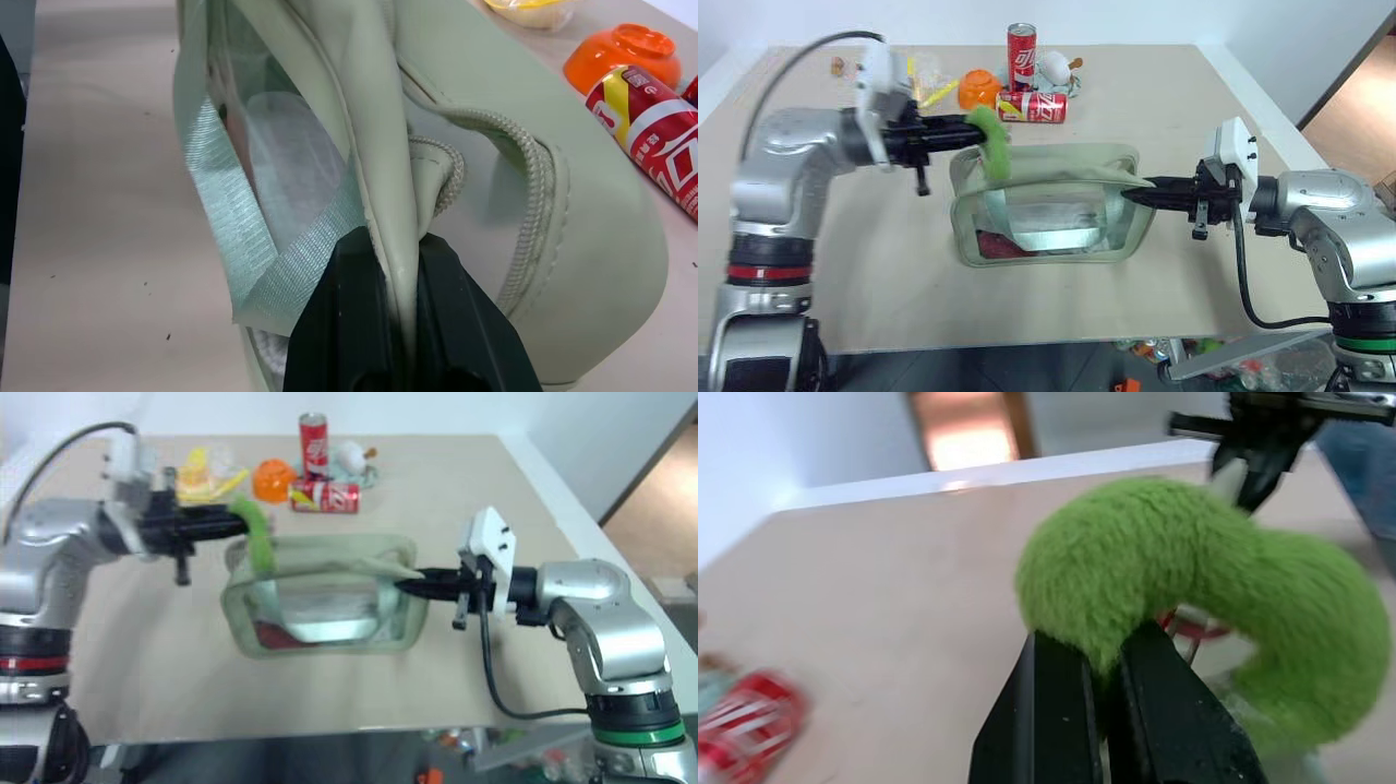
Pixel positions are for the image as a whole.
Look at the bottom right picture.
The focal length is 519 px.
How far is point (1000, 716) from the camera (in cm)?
6.7
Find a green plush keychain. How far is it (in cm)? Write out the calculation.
Location: (1199, 585)
Edge pixels: (1043, 521), (1378, 692)
Size in pixels = √((1378 - 1043)² + (692 - 521)²) = 376 px
Physical size ≈ 6.0 cm
Distance = focal length · physical size / size in pixels = 519 · 6.0 / 376 = 8.3 cm
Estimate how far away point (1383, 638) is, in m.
0.081
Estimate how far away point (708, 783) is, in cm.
30.1
